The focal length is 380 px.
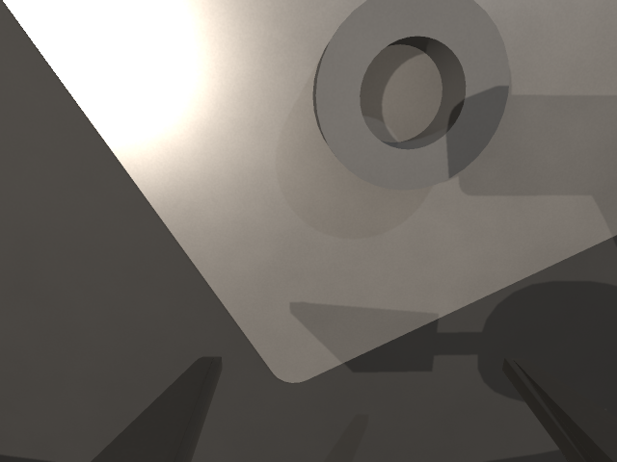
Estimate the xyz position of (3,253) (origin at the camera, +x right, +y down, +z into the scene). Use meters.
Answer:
(-0.118, 0.009, 0.146)

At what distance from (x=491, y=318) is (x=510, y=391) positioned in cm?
4.3

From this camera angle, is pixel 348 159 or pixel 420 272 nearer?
pixel 348 159

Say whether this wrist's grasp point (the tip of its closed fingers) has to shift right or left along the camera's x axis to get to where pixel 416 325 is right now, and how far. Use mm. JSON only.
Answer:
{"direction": "right", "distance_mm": 31}

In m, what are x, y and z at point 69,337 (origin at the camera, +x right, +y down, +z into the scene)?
(-0.101, 0.045, 0.160)

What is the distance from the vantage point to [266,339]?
0.535 feet

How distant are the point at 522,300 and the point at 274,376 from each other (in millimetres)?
113

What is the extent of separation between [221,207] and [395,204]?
0.217 ft

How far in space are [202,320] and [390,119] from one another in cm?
11.0

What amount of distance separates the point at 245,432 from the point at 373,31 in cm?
17.7

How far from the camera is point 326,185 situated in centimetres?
14.1

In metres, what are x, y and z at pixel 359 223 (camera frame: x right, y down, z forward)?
(0.020, -0.003, 0.147)

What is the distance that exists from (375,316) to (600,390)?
119 mm

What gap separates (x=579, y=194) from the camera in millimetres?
146

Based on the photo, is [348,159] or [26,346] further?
[26,346]

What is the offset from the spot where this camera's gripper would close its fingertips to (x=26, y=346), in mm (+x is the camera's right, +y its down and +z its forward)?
(-135, 10, 49)

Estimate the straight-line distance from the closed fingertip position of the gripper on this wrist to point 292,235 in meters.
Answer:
0.056

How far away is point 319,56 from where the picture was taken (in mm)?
126

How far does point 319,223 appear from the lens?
0.480 feet

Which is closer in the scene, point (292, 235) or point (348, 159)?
point (348, 159)

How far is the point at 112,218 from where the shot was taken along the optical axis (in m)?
0.143

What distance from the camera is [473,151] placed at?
12.0 cm

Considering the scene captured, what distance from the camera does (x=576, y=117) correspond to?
0.448ft

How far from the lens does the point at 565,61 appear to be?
13.0cm
